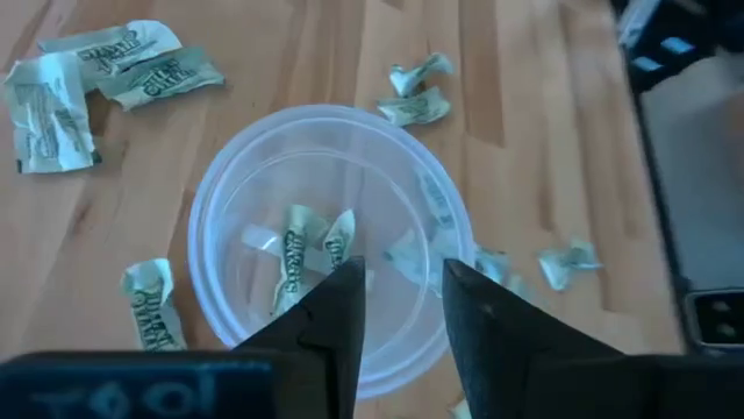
Q1. my fingertips and the crinkled packet at (109,48): how far apart? Give it in inches. No need to be exact. Answer in JSON.
A1. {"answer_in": 8}

Q2. my fingertips and the pale green packet at (179,71): how far apart? Give it in inches. No need to be exact. Answer in JSON.
A2. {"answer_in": 8}

Q3. my fingertips and the green-and-white packet at (148,277): how far apart? Give it in inches. No need to be exact. Answer in JSON.
A3. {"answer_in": 5}

